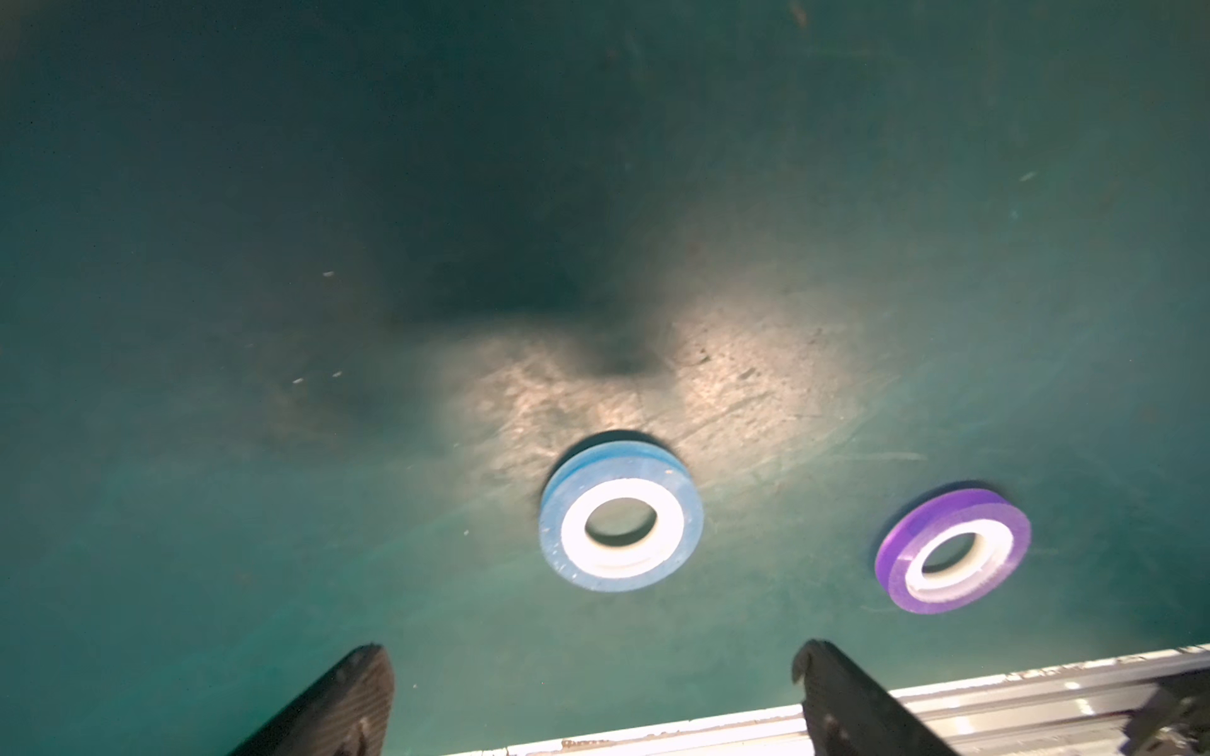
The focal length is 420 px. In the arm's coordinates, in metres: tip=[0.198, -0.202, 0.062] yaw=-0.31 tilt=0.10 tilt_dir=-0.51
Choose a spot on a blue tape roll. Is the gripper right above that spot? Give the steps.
Blue tape roll: pixel (611, 470)
Where the gripper would land: (585, 498)
Gap right in the picture ≈ 0.009 m
Gap up in the picture ≈ 0.009 m
Picture right, in the arm's axes = (cos(yaw), sin(yaw)) = (cos(-0.31), sin(-0.31)) = (0.952, -0.305)
Picture up, in the arm's axes = (-sin(yaw), cos(yaw)) = (0.305, 0.952)
Move = gap right × picture right + gap up × picture up = 0.009 × (0.952, -0.305) + 0.009 × (0.305, 0.952) = (0.011, 0.006) m
Target = tip + move = (0.198, -0.202) + (0.011, 0.006) = (0.209, -0.196) m
Distance to move = √(0.011² + 0.006²) = 0.013 m
Lined up (within 0.02 m)? 0.013 < 0.02, so yes
